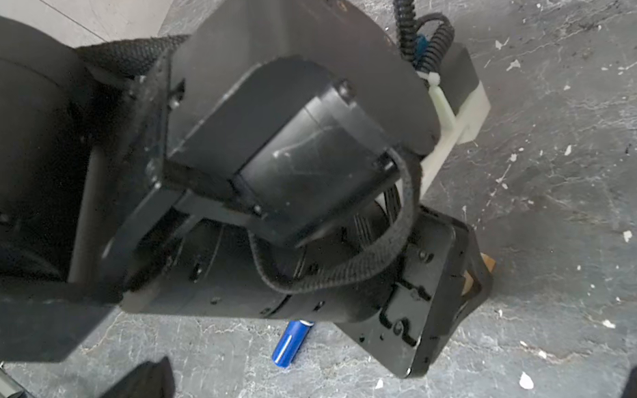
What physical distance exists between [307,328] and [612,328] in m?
0.208

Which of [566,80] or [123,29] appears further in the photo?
[123,29]

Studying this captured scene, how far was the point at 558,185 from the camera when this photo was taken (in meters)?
0.277

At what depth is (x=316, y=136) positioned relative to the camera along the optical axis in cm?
11.4

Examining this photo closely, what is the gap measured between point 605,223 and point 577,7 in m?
0.156

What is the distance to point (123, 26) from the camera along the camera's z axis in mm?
805

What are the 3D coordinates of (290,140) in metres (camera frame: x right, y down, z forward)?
(-0.006, -0.014, 0.116)

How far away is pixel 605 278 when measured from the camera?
245 mm

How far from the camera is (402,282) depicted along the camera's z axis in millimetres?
212

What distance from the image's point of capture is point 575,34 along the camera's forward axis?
295 millimetres

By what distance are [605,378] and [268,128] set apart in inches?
9.01

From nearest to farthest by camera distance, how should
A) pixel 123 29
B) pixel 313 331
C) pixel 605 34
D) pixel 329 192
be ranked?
pixel 329 192 → pixel 605 34 → pixel 313 331 → pixel 123 29

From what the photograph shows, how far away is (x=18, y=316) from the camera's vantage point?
0.130 meters

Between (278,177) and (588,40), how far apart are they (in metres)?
0.278

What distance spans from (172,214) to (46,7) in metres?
0.753

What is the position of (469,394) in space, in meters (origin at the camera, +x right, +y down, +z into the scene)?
(0.092, 0.107, 0.281)

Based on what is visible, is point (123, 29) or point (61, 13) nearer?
point (61, 13)

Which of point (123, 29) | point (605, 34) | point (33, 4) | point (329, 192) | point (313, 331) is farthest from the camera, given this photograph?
point (123, 29)

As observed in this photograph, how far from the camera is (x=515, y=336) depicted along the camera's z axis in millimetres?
271

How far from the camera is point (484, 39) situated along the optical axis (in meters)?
0.346

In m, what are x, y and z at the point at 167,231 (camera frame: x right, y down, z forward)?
(-0.041, 0.007, 0.141)

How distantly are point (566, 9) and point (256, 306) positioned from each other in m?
0.295

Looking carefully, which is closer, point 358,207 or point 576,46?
point 358,207
